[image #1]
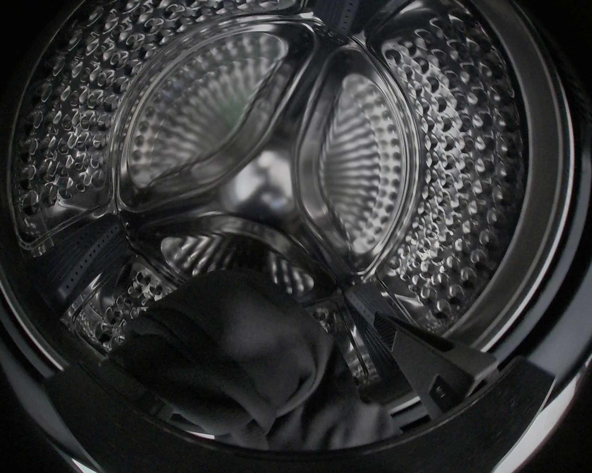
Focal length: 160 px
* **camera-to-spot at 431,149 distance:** 183 millimetres
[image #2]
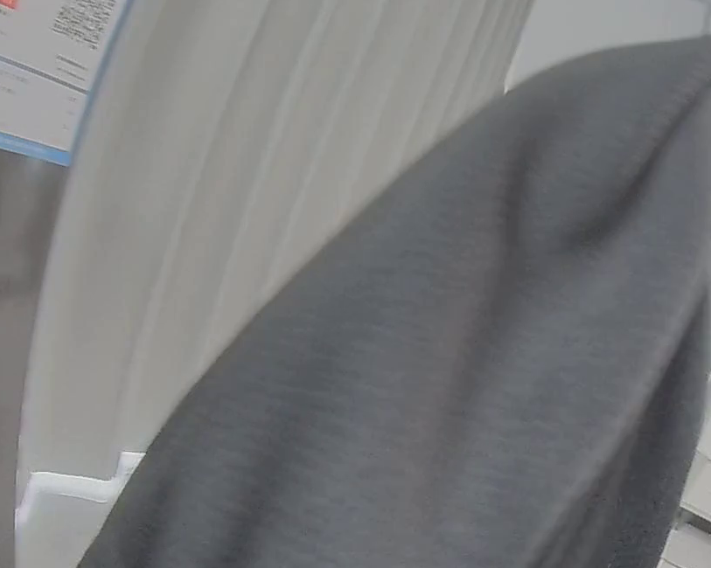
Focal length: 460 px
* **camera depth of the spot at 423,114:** 1594 millimetres
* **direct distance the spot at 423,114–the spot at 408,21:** 374 millimetres
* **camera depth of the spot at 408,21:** 1272 millimetres
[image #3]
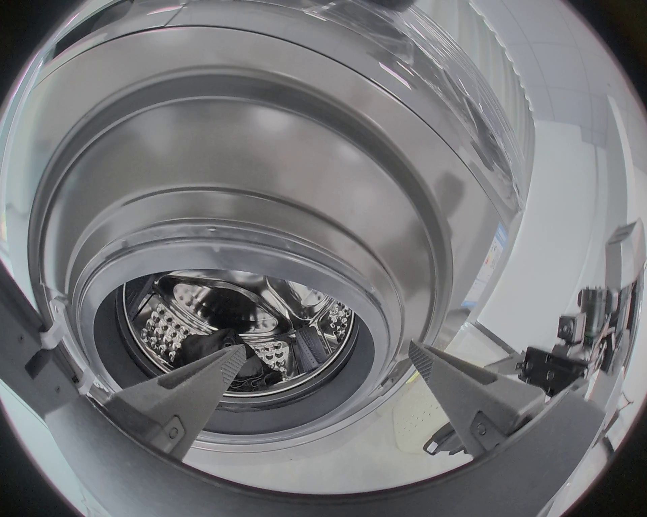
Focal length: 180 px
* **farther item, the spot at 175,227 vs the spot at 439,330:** the spot at 439,330
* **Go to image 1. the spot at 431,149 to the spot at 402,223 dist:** 141 millimetres
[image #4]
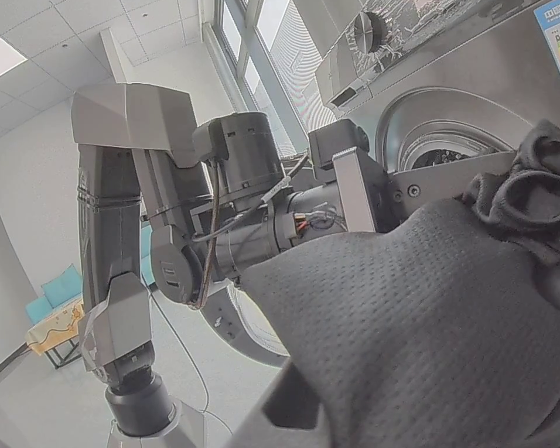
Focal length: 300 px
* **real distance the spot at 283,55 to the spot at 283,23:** 349 millimetres
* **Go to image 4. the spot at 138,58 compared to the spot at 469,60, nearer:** the spot at 469,60
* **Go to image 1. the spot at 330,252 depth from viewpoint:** 263 millimetres
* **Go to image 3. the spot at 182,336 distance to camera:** 315 millimetres
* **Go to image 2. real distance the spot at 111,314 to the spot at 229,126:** 435 millimetres
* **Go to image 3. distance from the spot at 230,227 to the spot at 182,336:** 416 millimetres
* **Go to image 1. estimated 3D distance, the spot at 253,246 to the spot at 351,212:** 163 millimetres
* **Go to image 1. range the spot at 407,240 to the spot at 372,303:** 130 millimetres
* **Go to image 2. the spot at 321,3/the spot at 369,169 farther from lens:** the spot at 369,169
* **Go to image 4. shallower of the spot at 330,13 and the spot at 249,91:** the spot at 330,13
